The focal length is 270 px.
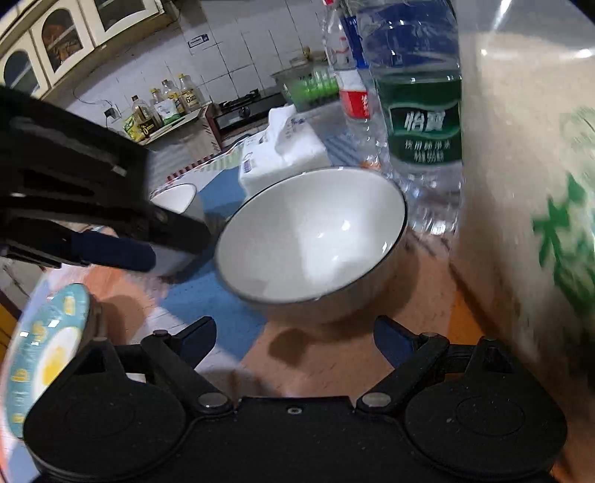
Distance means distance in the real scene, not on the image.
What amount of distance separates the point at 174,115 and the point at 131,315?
1406 mm

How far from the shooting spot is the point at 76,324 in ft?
0.786

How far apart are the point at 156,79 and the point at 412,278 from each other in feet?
5.516

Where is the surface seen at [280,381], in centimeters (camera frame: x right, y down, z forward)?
(-0.8, 7.6, 16.0)

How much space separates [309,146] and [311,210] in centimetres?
10.1

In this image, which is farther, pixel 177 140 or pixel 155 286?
pixel 177 140

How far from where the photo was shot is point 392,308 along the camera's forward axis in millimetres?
170

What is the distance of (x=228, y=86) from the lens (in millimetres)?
1343

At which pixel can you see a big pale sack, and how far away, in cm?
(528, 223), 5.7 cm

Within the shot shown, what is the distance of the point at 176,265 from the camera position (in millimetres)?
259

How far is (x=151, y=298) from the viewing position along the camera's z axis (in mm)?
263

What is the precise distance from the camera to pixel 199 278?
0.259m

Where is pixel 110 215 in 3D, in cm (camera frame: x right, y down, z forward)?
(-7.0, -1.6, 8.8)

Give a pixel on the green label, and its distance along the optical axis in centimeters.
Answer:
[424,130], 14.4 centimeters

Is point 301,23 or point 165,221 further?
point 301,23

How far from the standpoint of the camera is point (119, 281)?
31.5 centimetres

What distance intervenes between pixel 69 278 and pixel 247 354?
450 millimetres

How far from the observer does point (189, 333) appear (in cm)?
10.5

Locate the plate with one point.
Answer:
(48, 353)

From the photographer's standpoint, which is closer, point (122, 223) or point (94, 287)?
point (122, 223)
